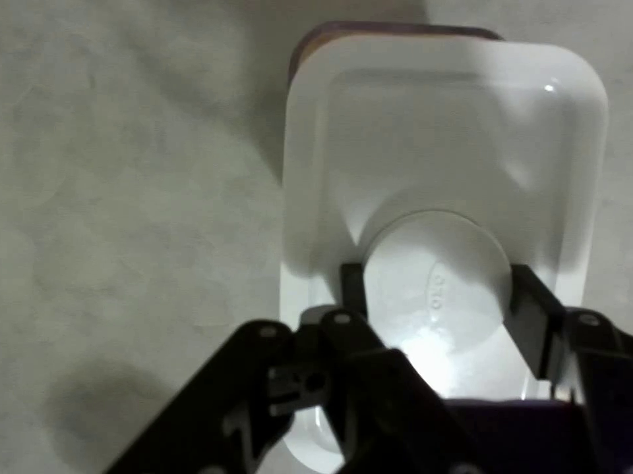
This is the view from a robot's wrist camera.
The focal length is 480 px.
dist the spot at 126,163 to the round button seen at 436,276? Report lengths in centimetres. Roughly is fine.
30 cm.
As seen in the photo, which lies farther from the camera: the spot at 126,163 or the round button seen at 436,276?
The spot at 126,163.
please estimate depth for the spot at 595,101
Report lengths in centimetres. Roughly is fine.
15 cm.
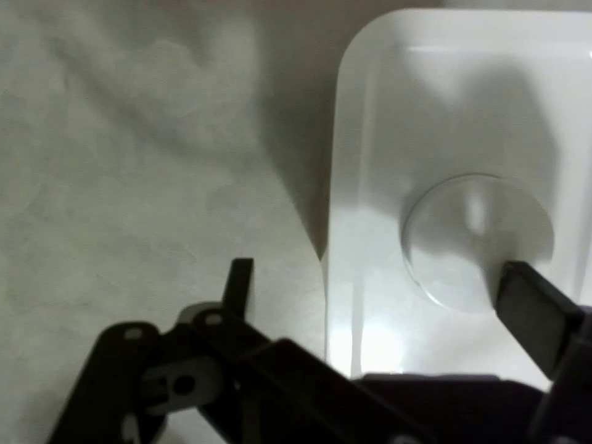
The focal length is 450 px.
dist the spot at 275,327 to the round button seen at 474,222? Report lengths in centimetres. Roughly is fine.
23 cm.
As seen in the photo, which lies farther from the camera: the spot at 368,192 or the spot at 129,154?
The spot at 129,154.
please estimate depth for the round button seen at 474,222
Report lengths in centimetres. Roughly is fine.
16 cm.
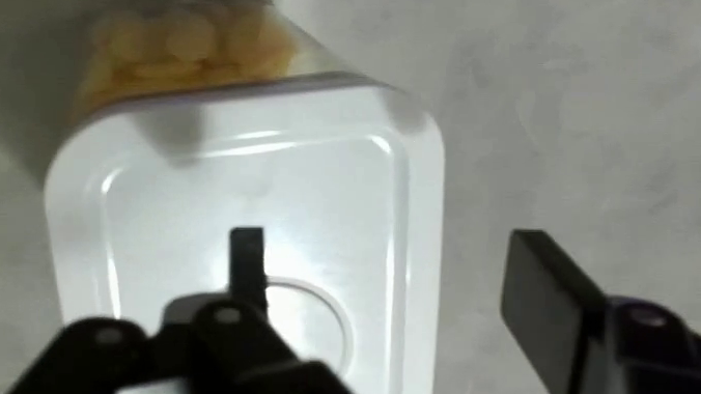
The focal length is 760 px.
dist the round button seen at 316,324 to the spot at 295,217? Report lengths in centimetres. Roughly is fine.
4 cm.
As seen in the photo, which lies farther from the camera: the spot at 24,198 or the round button seen at 316,324?
The spot at 24,198.
please estimate depth for the spot at 427,152
Report lengths in centimetres. Roughly is fine.
21 cm.
